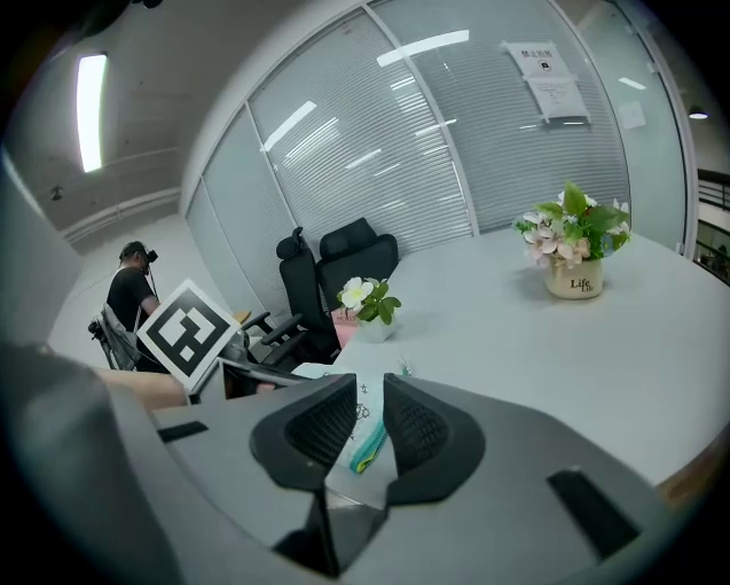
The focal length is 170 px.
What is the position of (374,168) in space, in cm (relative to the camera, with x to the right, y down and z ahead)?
(4.7, -67.4, 82.1)

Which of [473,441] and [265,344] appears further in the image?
[265,344]

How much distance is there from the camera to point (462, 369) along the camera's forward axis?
0.231m

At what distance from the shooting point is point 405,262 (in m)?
0.859

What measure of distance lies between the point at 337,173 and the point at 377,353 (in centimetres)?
101.9

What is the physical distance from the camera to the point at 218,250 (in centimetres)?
183.4

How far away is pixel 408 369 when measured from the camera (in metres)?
0.276

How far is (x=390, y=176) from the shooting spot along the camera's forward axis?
0.815 meters

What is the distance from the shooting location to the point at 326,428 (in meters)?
0.073

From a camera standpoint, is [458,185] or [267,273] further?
[267,273]

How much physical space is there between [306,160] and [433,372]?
1.276 m

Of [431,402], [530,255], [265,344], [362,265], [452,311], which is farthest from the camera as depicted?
[362,265]

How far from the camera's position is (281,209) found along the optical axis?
46.48 inches

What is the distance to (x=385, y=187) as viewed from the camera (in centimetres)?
85.3

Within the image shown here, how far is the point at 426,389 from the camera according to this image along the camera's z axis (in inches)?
3.16

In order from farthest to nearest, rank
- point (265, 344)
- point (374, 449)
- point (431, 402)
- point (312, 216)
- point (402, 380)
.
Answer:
point (312, 216) → point (265, 344) → point (374, 449) → point (402, 380) → point (431, 402)

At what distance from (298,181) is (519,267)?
1281mm

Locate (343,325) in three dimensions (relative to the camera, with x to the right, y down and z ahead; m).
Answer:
(-0.104, 0.156, 0.817)

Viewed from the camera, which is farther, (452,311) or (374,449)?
(452,311)

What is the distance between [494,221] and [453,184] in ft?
0.942

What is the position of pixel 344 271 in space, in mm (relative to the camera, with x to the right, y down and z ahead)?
(-121, -124, 1006)

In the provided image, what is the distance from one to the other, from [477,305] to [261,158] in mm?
1616

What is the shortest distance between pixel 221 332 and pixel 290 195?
4.224 ft
